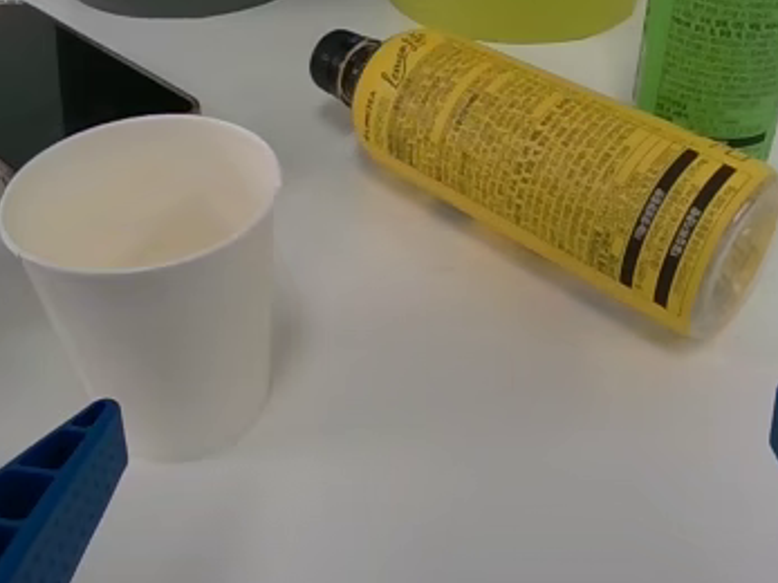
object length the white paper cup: 9.8 centimetres
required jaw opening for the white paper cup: 6.5 centimetres
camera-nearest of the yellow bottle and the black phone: The yellow bottle
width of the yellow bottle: 6.3 centimetres
